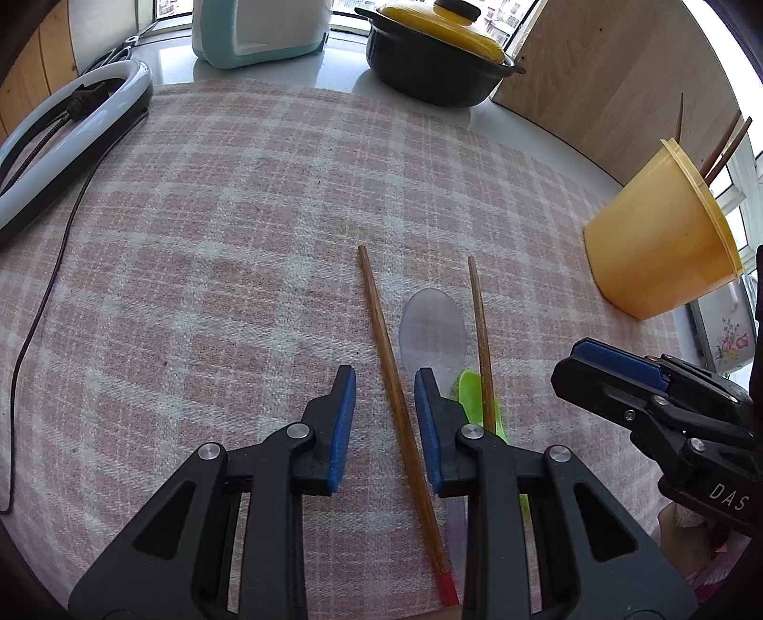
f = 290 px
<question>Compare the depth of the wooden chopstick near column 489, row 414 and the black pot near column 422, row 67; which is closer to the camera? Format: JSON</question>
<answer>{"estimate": "wooden chopstick"}</answer>
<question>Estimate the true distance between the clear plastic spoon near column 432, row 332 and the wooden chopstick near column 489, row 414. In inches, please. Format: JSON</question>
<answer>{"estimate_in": 2}</answer>
